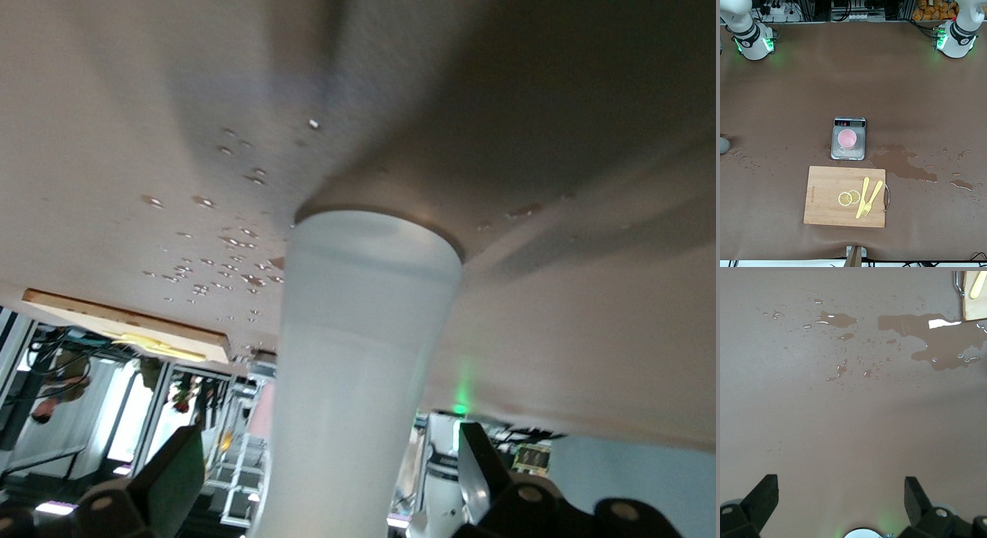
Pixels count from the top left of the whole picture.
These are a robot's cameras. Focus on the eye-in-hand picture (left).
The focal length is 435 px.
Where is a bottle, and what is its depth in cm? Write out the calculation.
Position in the image: (363, 370)
Edges: (277, 370), (422, 388)
Span in pixels = √((422 - 277)² + (388 - 370)²) = 146 px
Physical span ≈ 5.3 cm
Distance from the camera = focal length × physical span / span in pixels = 435 × 5.3 / 146 = 15.8 cm
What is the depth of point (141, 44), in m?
0.094
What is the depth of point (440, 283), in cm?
15.7
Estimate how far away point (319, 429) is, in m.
0.142
